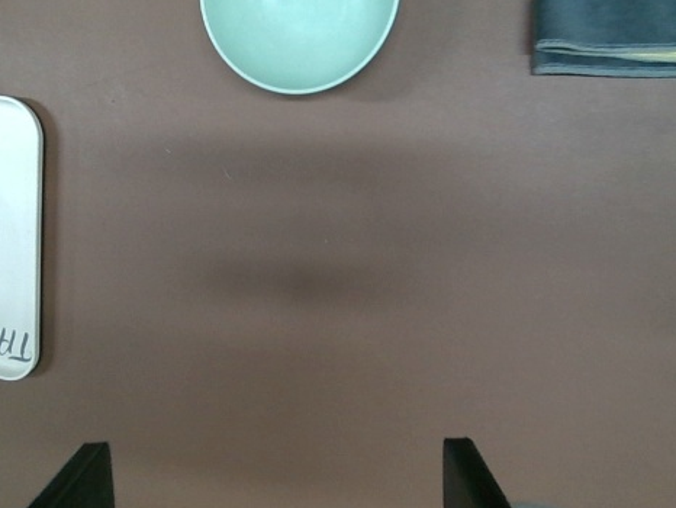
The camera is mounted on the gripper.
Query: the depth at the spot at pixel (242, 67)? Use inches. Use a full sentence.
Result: The spot at pixel (242, 67) is at a depth of 15.3in.
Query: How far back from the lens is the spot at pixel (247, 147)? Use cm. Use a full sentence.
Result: Measured from the camera, the spot at pixel (247, 147) is 44.3cm away.
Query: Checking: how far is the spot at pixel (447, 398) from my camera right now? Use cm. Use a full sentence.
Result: The depth of the spot at pixel (447, 398) is 45.4cm.
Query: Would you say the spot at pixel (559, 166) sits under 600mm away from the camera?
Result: yes
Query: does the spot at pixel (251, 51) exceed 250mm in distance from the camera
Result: yes
